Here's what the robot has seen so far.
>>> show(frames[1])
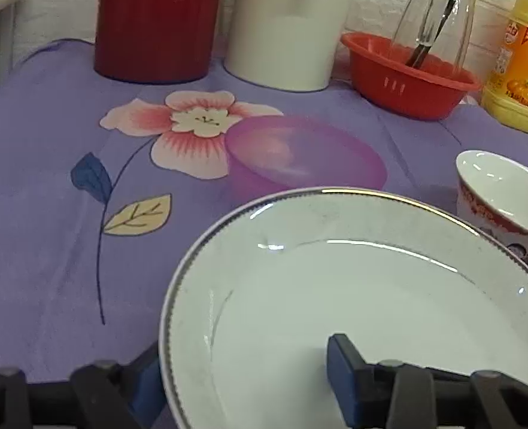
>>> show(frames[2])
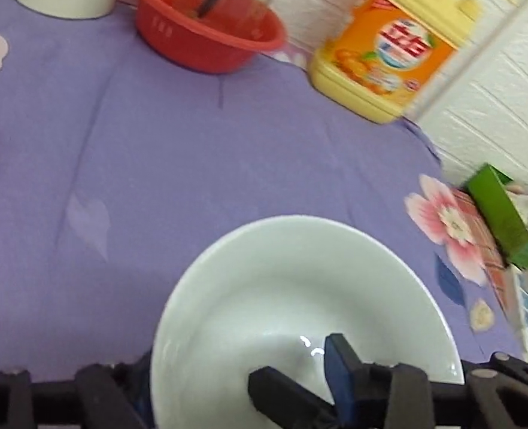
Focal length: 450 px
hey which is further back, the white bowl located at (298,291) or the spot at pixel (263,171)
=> spot at pixel (263,171)
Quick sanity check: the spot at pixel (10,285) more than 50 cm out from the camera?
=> No.
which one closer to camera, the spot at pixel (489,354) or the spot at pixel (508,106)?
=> spot at pixel (489,354)
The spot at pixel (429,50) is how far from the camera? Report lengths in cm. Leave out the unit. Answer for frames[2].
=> 51.3
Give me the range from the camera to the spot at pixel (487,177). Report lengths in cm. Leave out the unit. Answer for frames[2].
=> 83.7
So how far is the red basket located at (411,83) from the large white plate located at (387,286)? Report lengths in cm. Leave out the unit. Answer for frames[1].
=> 34.6
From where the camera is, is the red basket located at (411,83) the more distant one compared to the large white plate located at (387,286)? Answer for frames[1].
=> Yes.
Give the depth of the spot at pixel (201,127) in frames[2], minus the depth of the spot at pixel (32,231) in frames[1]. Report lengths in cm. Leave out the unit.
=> 16.8
